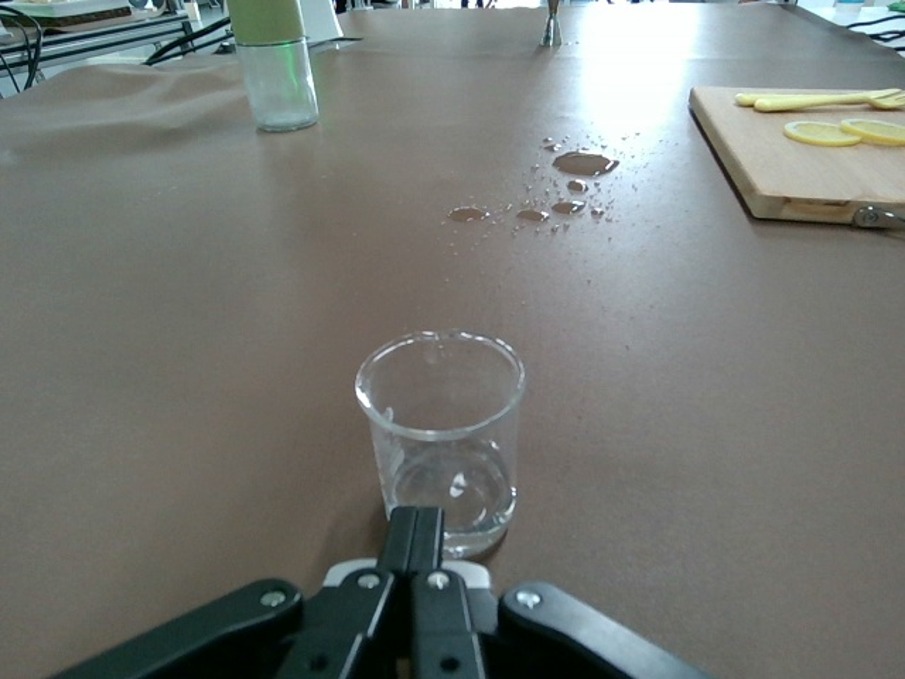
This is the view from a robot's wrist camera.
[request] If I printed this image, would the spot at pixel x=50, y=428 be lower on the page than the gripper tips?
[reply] No.
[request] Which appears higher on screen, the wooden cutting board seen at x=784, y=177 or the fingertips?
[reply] The wooden cutting board seen at x=784, y=177.
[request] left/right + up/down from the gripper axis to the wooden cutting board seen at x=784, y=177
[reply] 0.25 metres right and 0.15 metres up.
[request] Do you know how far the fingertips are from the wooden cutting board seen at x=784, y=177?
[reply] About 0.37 metres.
